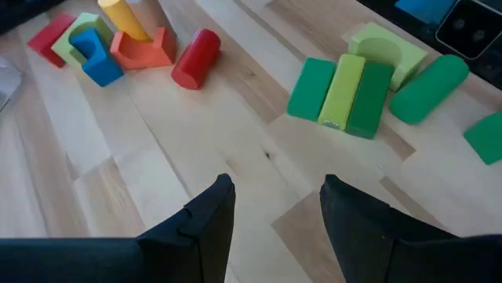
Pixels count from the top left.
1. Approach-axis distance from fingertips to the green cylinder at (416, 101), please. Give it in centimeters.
10.5
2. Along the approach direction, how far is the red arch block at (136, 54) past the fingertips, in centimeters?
20.5
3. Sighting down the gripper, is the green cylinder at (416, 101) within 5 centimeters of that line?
Nope.
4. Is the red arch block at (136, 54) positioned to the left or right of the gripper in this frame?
left
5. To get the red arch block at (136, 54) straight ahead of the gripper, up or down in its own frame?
up
